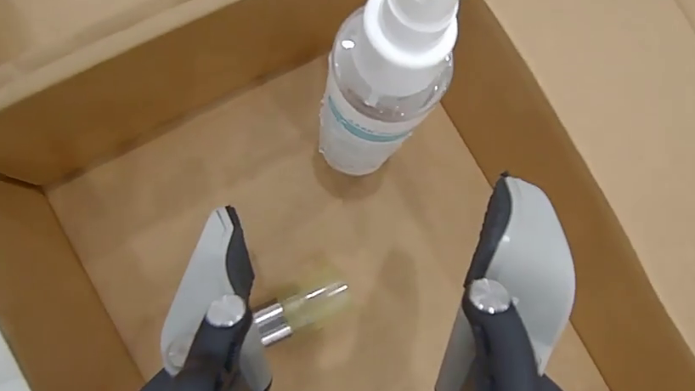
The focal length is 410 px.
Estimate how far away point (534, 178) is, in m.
0.195
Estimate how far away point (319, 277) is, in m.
0.210
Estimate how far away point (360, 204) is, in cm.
21.7
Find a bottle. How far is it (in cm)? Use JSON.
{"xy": [392, 61], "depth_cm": 10.8}
